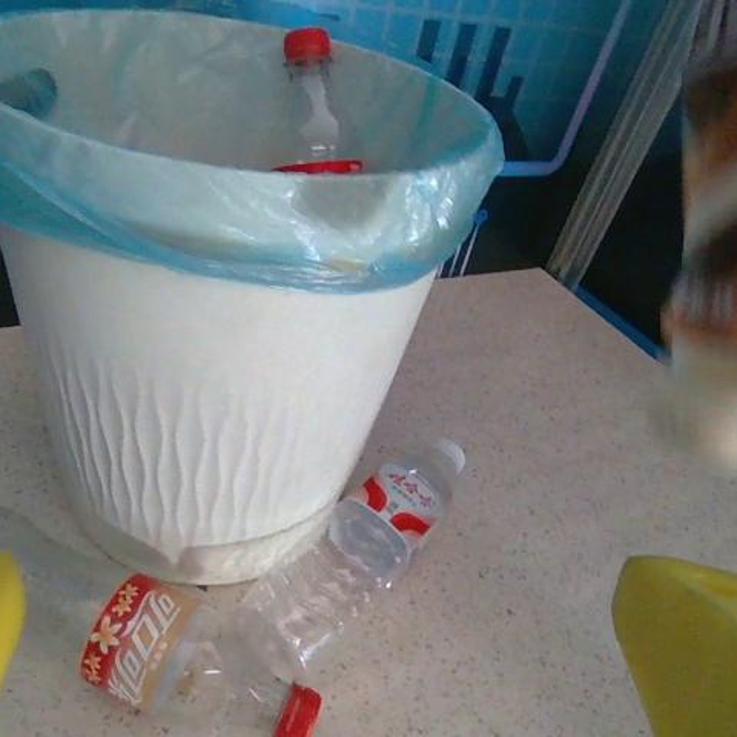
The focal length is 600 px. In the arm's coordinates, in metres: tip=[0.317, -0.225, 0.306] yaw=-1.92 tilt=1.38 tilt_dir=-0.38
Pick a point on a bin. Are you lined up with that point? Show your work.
Bin: pixel (215, 416)
Spot straight below the gripper: below the picture
Error right in the picture ≈ -0.028 m
Error up in the picture ≈ 0.158 m
Picture right, in the arm's axes = (cos(yaw), sin(yaw)) = (cos(-1.92), sin(-1.92)) = (-0.342, -0.940)
Picture up, in the arm's axes = (-sin(yaw), cos(yaw)) = (0.940, -0.342)
Move = error right × picture right + error up × picture up = -0.028 × (-0.342, -0.940) + 0.158 × (0.940, -0.342) = (0.158, -0.028) m
Goal = tip + move = (0.317, -0.225) + (0.158, -0.028) = (0.475, -0.253) m
Distance to move = √(0.158² + (-0.028)²) = 0.160 m
Lined up (within 0.02 m)? 0.160 ≥ 0.02, so no
